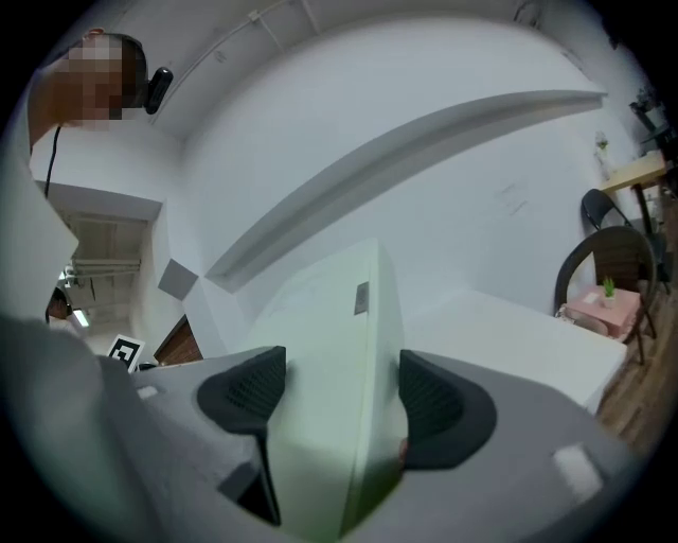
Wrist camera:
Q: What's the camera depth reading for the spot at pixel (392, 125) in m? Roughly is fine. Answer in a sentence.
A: The distance from the camera to the spot at pixel (392, 125) is 0.51m.
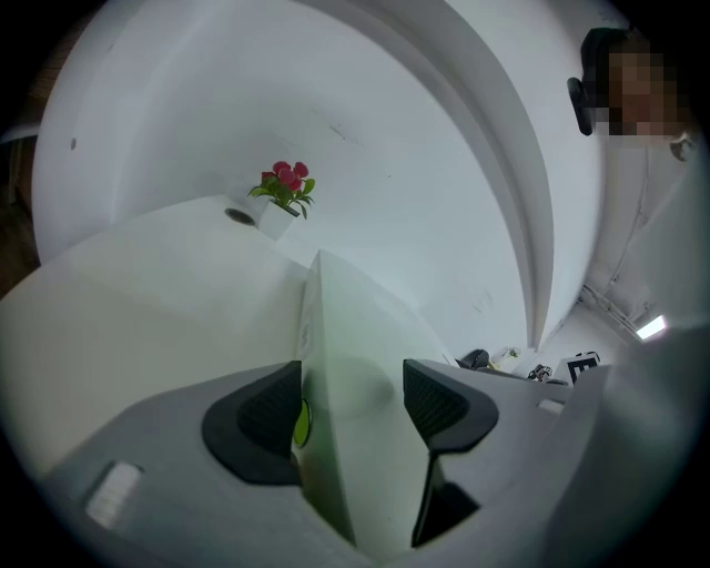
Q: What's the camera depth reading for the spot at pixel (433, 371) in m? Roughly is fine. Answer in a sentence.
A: The distance from the camera to the spot at pixel (433, 371) is 0.07m.
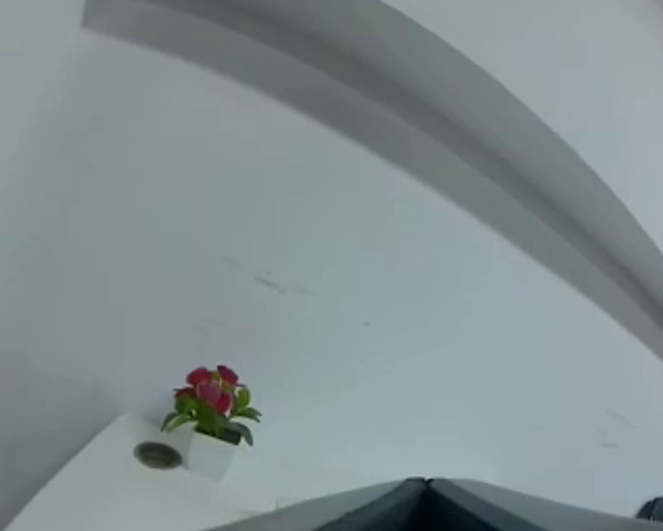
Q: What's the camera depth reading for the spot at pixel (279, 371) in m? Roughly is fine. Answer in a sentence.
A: The distance from the camera to the spot at pixel (279, 371) is 0.54m.
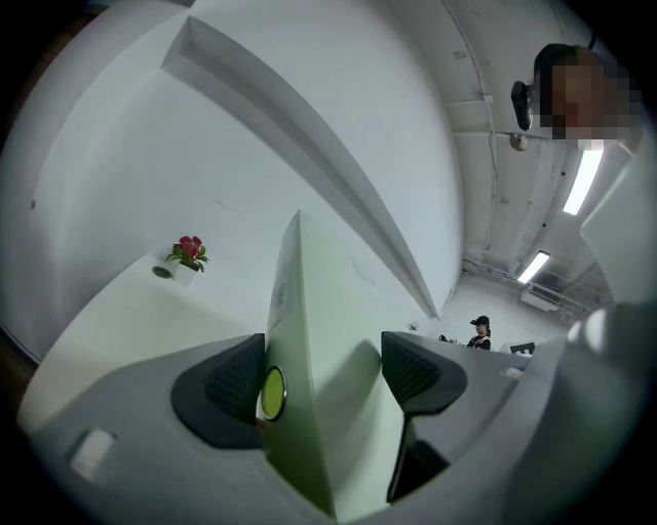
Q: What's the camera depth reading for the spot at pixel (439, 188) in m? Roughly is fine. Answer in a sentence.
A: The distance from the camera to the spot at pixel (439, 188) is 1.23m.
